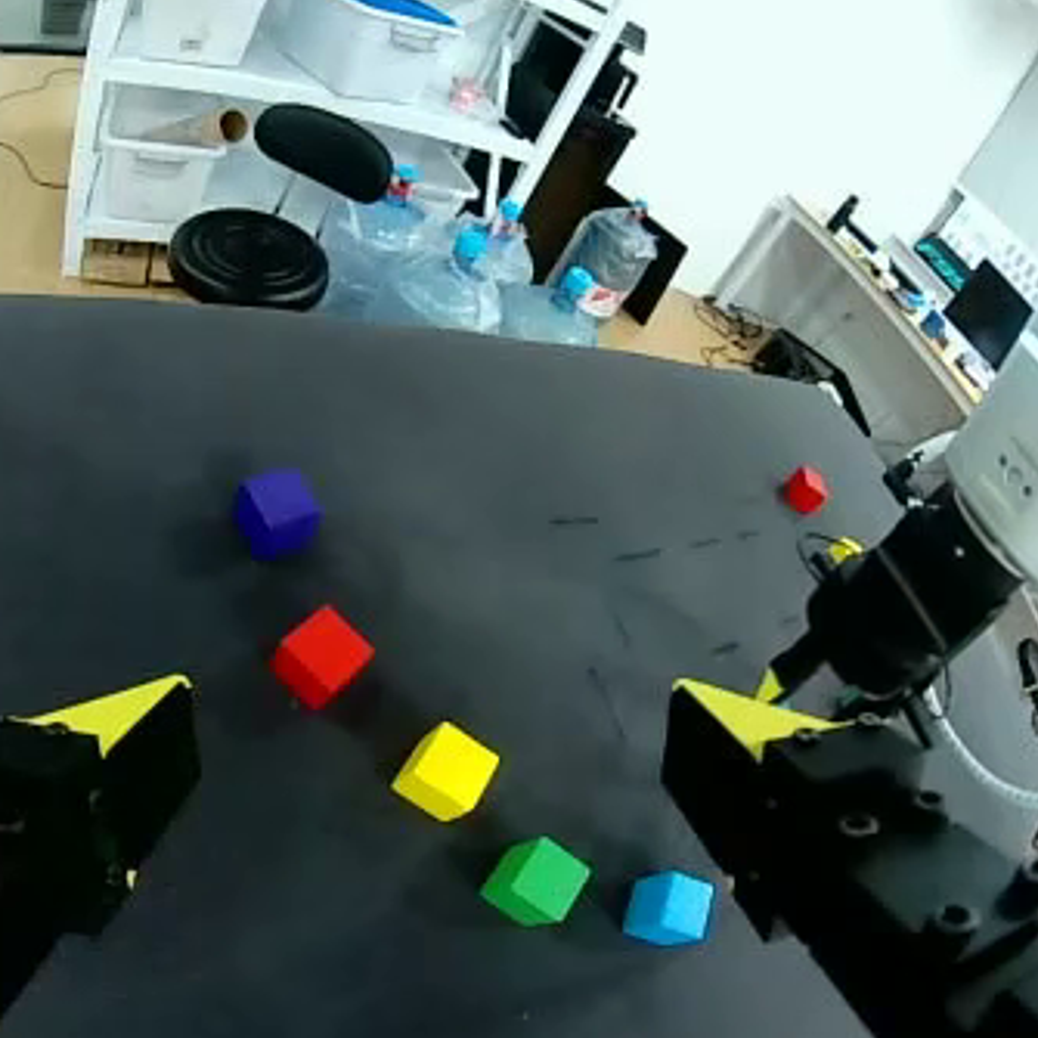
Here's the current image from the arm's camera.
<question>Sweeping the gripper from the image's right edge toward its left edge, which object does it meet first, the red cube at (320, 655) or the green cube at (540, 878)?</question>
<answer>The green cube.</answer>
<question>Is the red cube at (320, 655)'s center x pixel coordinate greater than the green cube at (540, 878)'s?</question>
<answer>No.</answer>
<question>Which would a vertical shutter slit moving right-to-left across the frame expose last, the end blue cube at (280, 512) or the yellow cube at (444, 779)?</question>
<answer>The end blue cube.</answer>
